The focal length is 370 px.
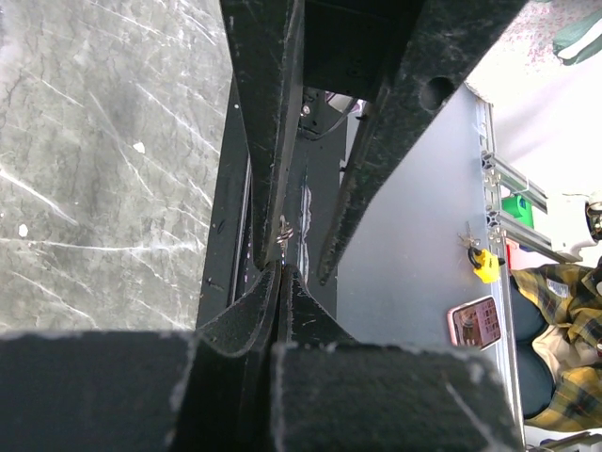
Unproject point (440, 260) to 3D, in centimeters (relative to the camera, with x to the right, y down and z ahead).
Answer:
(21.7, 4.9, 56.5)

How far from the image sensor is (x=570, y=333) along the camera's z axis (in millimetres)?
808

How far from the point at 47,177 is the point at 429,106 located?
0.274 metres

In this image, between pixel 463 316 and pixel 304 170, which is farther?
pixel 463 316

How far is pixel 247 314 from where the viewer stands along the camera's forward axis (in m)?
0.091

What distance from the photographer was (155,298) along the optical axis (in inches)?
11.61

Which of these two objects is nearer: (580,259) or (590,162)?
(580,259)

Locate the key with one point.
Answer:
(285, 230)

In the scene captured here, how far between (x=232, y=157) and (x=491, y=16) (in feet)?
1.022

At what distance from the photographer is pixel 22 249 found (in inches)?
9.70

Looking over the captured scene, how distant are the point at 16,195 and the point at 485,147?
77.4cm

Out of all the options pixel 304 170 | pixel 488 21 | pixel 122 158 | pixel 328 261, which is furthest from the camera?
pixel 304 170

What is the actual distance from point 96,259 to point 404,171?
427mm

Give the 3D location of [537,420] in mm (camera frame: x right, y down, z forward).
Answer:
(525, 424, 804)

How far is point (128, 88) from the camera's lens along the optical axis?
31.2cm

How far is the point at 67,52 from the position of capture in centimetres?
28.7

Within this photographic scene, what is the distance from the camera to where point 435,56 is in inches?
3.37

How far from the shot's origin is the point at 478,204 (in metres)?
0.683
